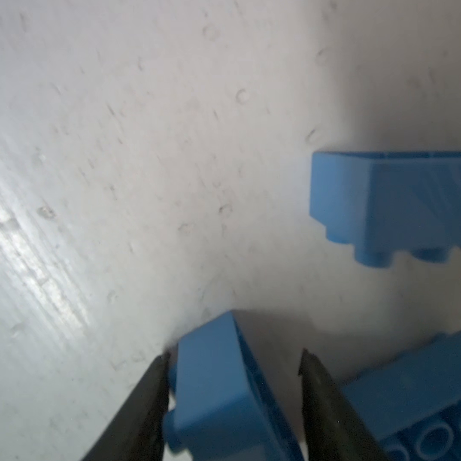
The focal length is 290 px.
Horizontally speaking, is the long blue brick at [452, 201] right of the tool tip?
yep
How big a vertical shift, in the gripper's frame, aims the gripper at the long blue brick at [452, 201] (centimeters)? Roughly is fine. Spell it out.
up: six centimetres
